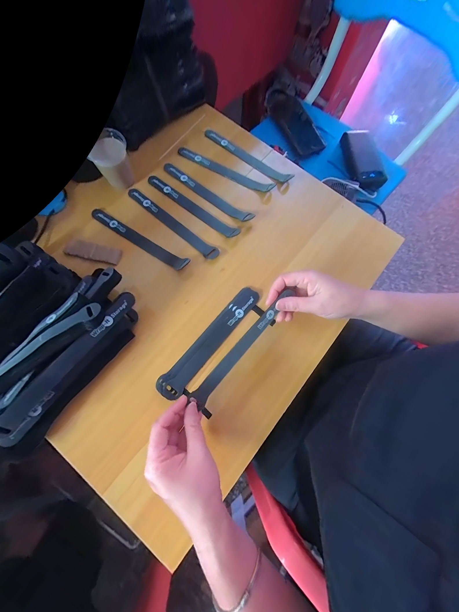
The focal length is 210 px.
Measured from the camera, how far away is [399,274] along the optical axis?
1.014m

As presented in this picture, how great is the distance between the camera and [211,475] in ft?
0.708

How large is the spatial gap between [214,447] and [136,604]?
0.478 m

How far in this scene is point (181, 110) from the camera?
0.479 metres

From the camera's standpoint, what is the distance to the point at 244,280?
353mm

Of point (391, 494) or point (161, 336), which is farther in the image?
point (161, 336)

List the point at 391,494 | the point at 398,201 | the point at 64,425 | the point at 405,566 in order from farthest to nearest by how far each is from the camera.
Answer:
the point at 398,201
the point at 64,425
the point at 391,494
the point at 405,566

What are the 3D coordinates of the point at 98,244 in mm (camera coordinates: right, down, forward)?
(-223, -104, 362)

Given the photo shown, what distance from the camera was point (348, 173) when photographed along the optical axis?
54.7 centimetres

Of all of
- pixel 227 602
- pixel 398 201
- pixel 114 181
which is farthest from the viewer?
pixel 398 201

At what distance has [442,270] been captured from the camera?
1.084 metres

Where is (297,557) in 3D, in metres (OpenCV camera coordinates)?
(0.088, 0.327, 0.277)

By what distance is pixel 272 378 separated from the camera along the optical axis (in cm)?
32.5

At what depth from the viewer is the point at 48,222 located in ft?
1.257

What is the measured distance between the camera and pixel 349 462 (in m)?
0.179

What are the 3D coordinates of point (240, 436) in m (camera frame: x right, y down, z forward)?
(0.014, 0.179, 0.292)

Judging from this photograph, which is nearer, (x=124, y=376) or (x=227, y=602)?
(x=227, y=602)

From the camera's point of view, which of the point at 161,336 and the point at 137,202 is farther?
the point at 137,202

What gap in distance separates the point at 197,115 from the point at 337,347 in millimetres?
571

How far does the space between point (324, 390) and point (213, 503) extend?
9.38 inches

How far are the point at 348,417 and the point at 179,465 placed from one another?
10.61 inches

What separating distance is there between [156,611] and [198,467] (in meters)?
0.549

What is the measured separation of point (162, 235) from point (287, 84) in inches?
49.02
